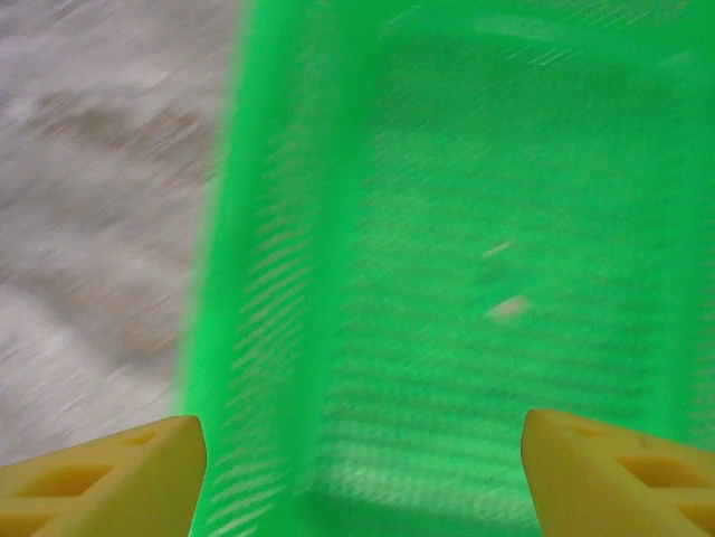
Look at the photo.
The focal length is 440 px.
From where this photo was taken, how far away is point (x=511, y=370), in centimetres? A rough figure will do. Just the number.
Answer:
24
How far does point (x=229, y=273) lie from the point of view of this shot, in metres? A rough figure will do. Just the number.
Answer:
0.25
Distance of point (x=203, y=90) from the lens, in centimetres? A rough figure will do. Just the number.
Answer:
25
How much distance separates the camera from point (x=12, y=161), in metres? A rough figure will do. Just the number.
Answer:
0.25
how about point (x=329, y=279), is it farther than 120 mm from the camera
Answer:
yes
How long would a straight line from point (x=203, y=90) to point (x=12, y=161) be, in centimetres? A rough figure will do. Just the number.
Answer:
12
